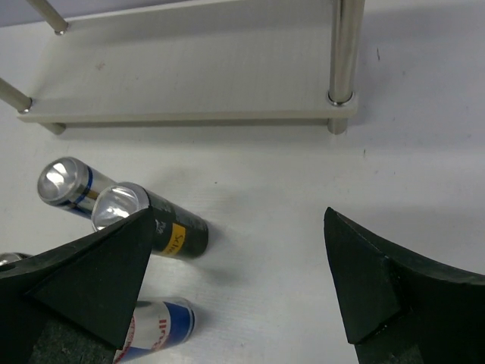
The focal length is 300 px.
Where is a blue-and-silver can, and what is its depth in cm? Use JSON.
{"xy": [70, 185], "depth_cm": 28.6}
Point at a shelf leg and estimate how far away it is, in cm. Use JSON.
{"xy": [344, 90], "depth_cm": 31.4}
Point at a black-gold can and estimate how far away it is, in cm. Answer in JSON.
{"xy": [180, 234], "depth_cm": 29.8}
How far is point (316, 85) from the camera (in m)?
0.351
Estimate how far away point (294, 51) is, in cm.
37.9
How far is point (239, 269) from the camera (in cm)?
35.2
